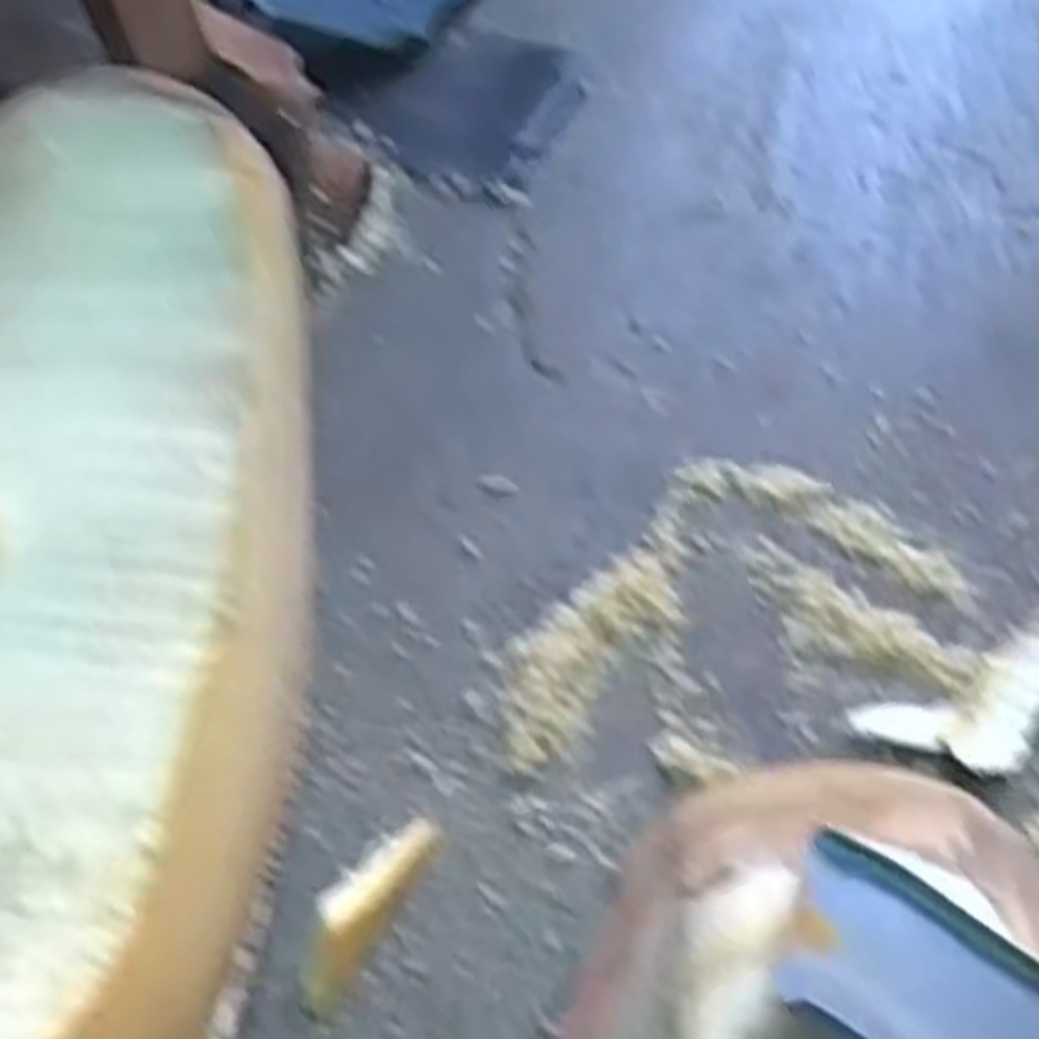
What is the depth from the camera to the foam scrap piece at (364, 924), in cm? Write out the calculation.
Edges: (427, 818), (307, 1010)
True size parallel to the image plane ≈ 9.0 cm
Size in the image = √((427 - 307)² + (1010 - 818)²) = 226 px
Focal length ≈ 1410 px
Distance = focal length · true size / size in the image = 1410 · 9.0 / 226 = 56.2 cm
